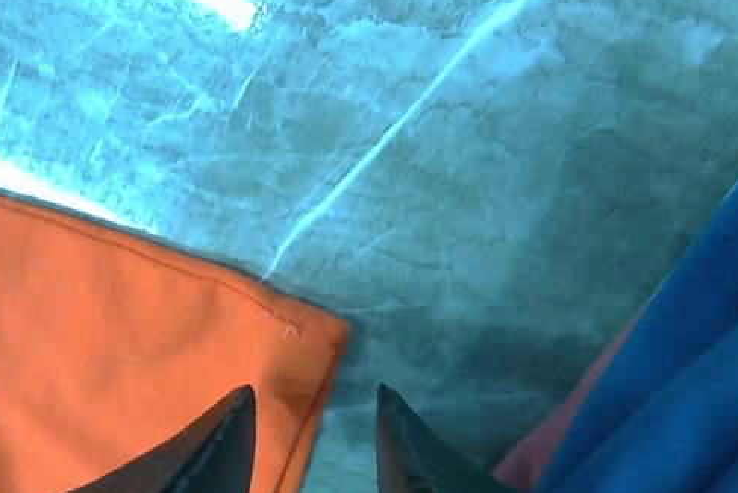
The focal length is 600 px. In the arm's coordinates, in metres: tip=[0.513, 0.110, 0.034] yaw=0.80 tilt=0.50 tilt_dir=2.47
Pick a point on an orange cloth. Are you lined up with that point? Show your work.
Orange cloth: at (25, 345)
Where the gripper would land: (318, 375)
Gap right in the picture ≈ -0.081 m
Gap up in the picture ≈ 0.008 m
Picture right, in the arm's axes = (cos(yaw), sin(yaw)) = (cos(0.80), sin(0.80)) = (0.697, 0.717)
Picture up, in the arm's axes = (-sin(yaw), cos(yaw)) = (-0.717, 0.697)
Move = gap right × picture right + gap up × picture up = -0.081 × (0.697, 0.717) + 0.008 × (-0.717, 0.697) = (-0.062, -0.053) m
Goal = tip + move = (0.513, 0.110) + (-0.062, -0.053) = (0.451, 0.057) m
Length of the move = √((-0.062)² + (-0.053)²) = 0.082 m
Lined up (within 0.02 m)? 0.082 ≥ 0.02, so no
